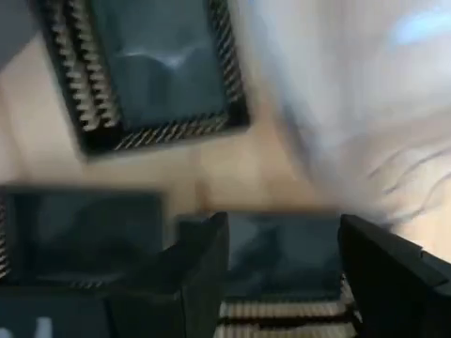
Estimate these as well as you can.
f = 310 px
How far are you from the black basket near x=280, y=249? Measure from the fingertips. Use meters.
0.154
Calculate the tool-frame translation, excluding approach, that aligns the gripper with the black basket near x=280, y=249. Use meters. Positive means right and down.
(0.006, 0.096)
